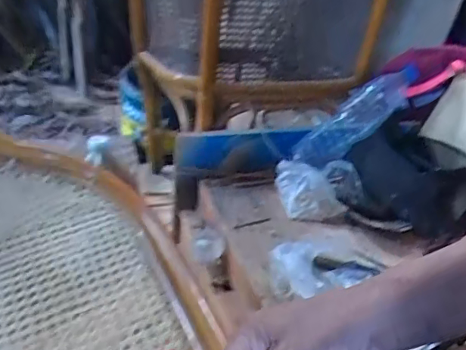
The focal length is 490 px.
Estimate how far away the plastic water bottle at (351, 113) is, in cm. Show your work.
Endpoints: (305, 162), (416, 66)
Physical span ≈ 27.5 cm
Span in the image = √((416 - 305)² + (162 - 66)²) = 147 px
Depth = focal length × physical span / span in the image = 490 × 27.5 / 147 = 91.7 cm
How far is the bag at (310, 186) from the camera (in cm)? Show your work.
Endpoints: (276, 174), (356, 174)
Physical span ≈ 14.0 cm
Span in the image = 356 - 276 = 80 px
Depth = focal length × physical span / span in the image = 490 × 14.0 / 80 = 85.8 cm
